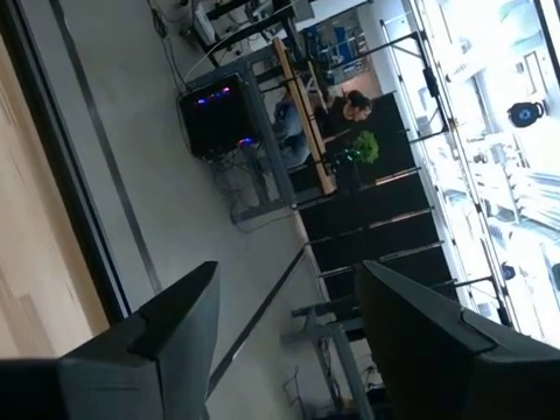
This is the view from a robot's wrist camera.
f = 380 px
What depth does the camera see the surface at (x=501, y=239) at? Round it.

405 cm

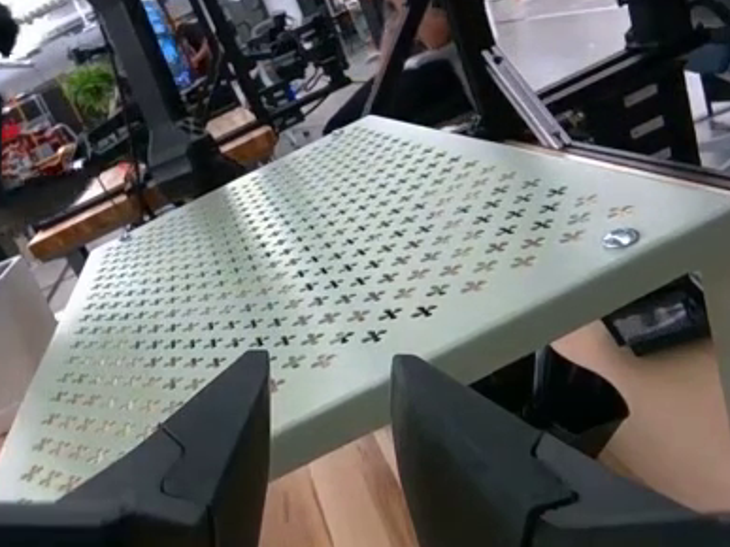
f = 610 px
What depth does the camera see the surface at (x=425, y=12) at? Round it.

77 cm

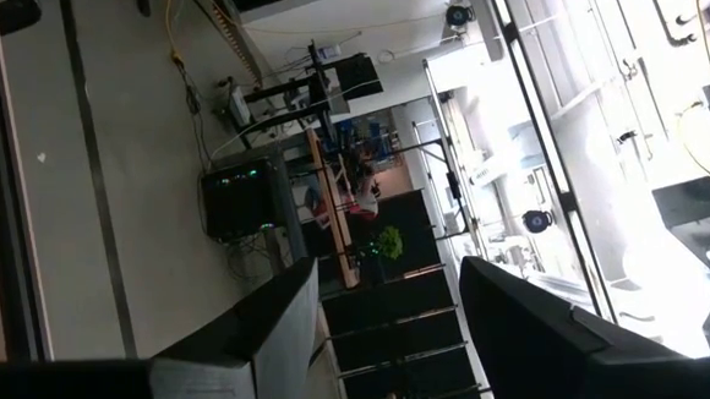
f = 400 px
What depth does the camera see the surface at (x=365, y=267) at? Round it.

318 cm

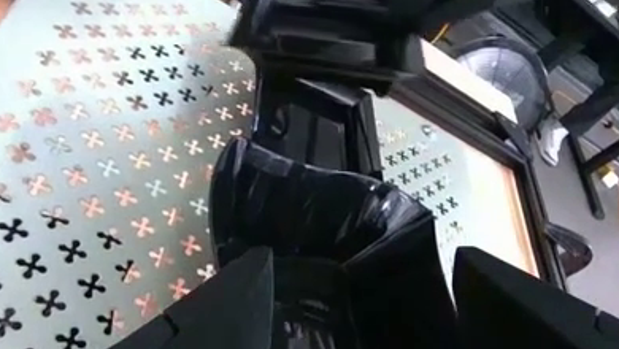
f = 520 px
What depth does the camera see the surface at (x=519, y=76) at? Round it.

204 cm

